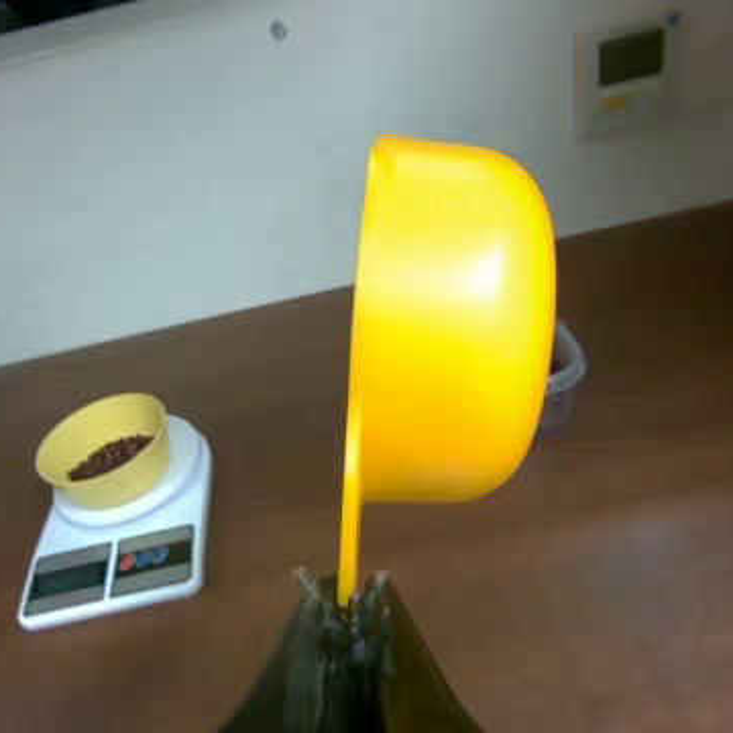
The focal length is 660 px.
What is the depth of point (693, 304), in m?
0.73
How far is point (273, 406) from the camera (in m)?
0.73
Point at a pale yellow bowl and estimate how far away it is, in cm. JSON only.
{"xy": [123, 416], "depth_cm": 64.6}
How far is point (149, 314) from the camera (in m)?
0.92
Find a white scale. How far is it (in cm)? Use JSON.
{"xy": [117, 560], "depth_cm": 55.6}
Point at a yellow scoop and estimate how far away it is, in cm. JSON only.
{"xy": [453, 332], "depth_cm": 9.5}
